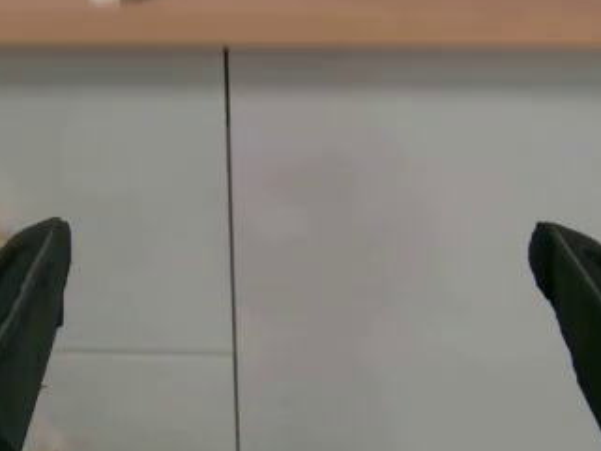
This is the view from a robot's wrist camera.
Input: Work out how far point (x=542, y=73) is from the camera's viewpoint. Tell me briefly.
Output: Roughly 36.6 centimeters.
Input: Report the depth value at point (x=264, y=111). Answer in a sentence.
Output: That's 36.4 centimeters.
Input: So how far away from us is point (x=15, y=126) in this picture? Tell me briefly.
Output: Roughly 35.4 centimeters from the viewpoint.
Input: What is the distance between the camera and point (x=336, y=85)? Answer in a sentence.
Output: Its depth is about 35.9 centimeters.
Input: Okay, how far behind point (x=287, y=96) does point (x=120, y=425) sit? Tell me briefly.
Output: Close to 14.8 centimeters.
